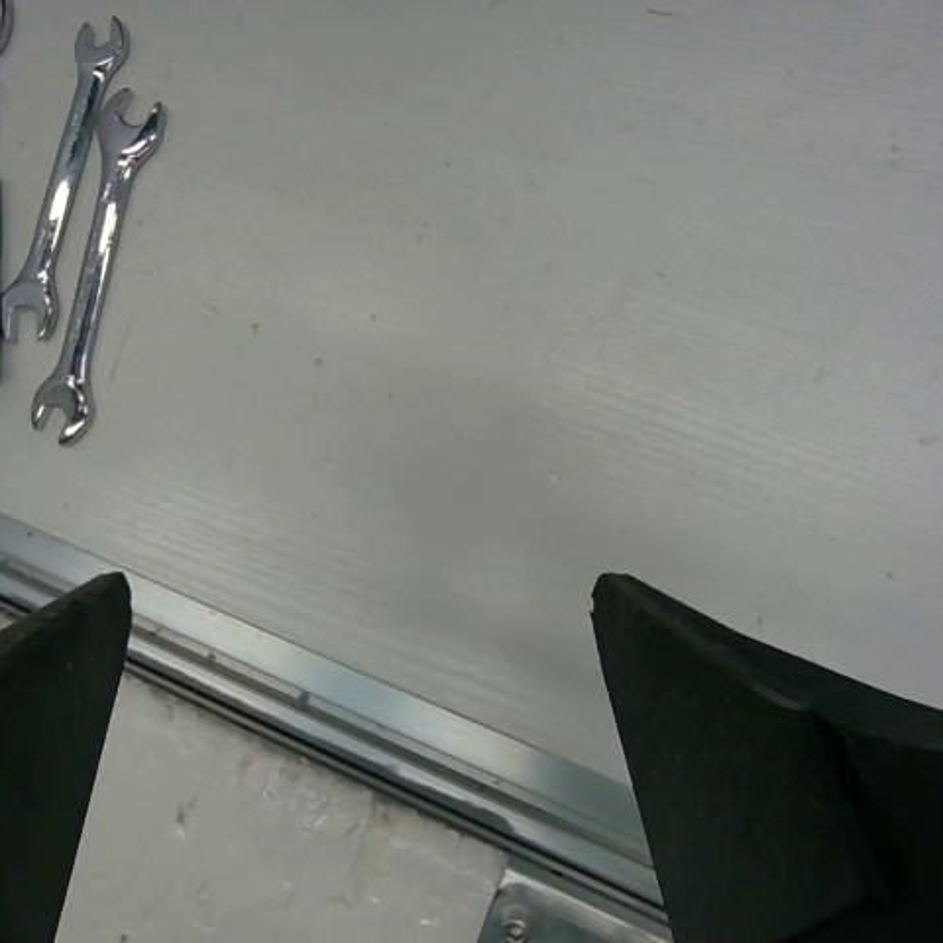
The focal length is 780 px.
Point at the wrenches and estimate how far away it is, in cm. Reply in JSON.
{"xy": [57, 215], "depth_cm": 34.4}
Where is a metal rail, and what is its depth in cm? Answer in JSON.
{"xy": [321, 678], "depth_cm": 30.1}
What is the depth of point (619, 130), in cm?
28.4
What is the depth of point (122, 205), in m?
0.336
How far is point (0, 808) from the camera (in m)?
0.098
